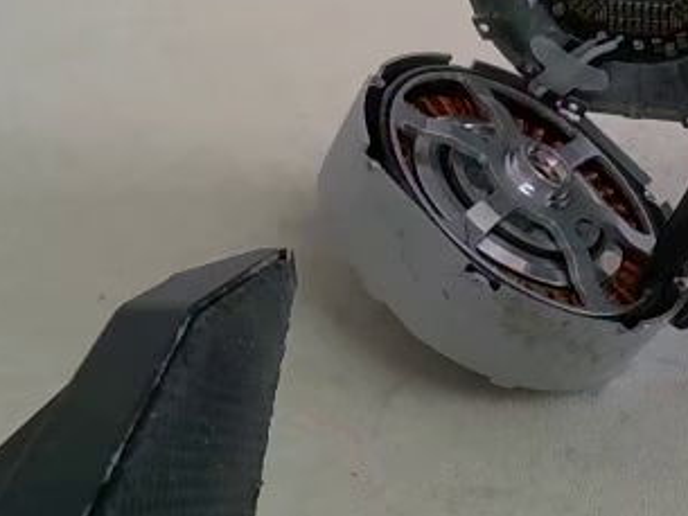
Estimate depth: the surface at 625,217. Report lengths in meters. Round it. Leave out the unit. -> 0.20
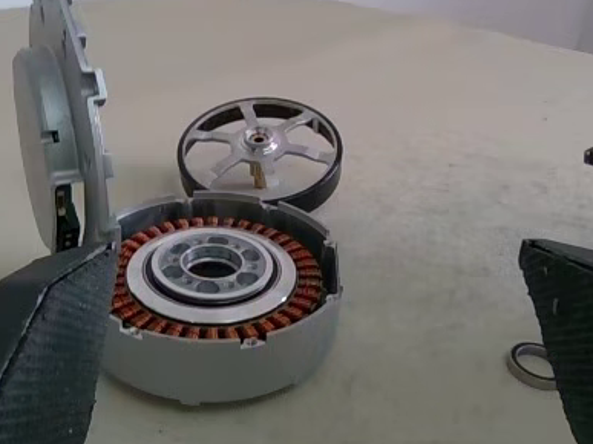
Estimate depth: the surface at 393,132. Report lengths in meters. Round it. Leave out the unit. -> 0.39
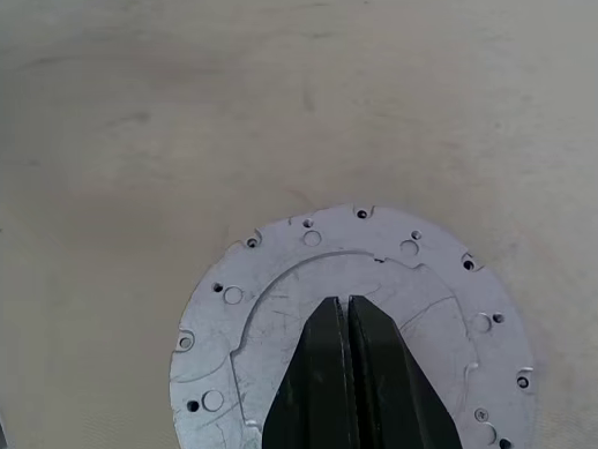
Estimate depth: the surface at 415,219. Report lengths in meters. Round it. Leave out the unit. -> 0.12
